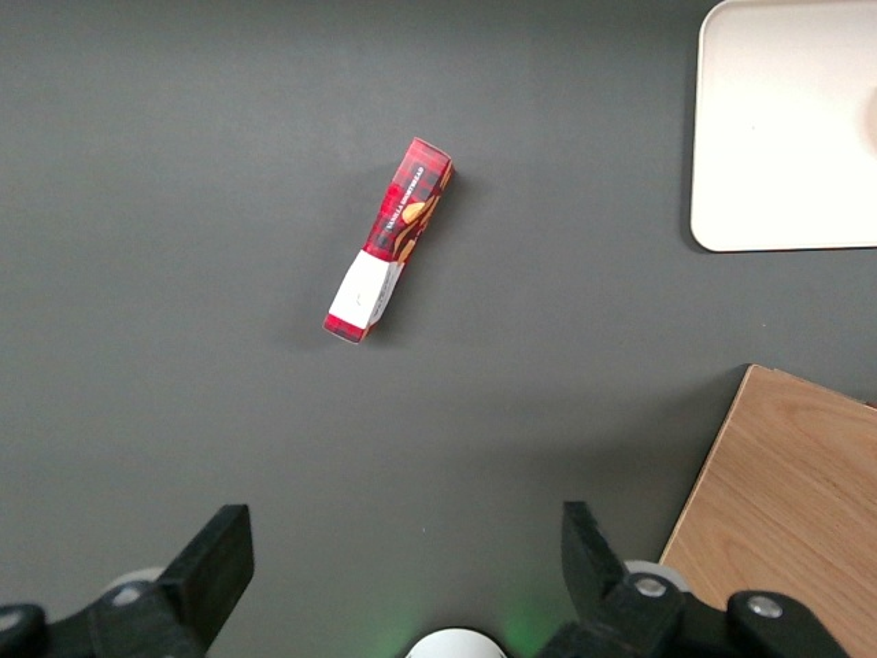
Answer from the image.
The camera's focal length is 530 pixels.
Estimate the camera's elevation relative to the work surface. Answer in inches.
24.8
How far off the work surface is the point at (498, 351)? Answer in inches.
0.0
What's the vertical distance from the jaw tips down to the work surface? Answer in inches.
18.8
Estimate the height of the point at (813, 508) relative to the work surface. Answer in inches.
6.6
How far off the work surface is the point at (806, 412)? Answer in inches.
4.5
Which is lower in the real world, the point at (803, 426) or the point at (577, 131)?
point at (577, 131)
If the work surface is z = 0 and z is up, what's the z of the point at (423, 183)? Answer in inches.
3.6
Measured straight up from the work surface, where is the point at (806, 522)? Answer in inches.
6.7
